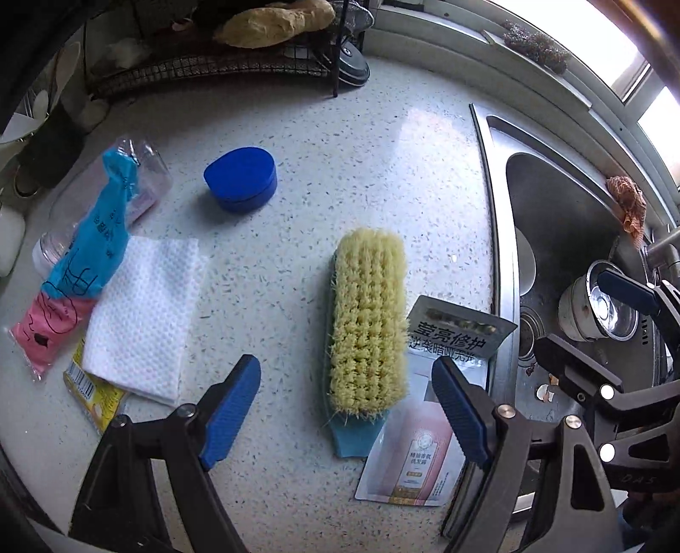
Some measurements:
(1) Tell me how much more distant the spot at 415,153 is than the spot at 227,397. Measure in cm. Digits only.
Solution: 10.2
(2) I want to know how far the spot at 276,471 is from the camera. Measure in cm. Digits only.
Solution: 10.8
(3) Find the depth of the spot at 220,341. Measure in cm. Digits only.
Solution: 12.7
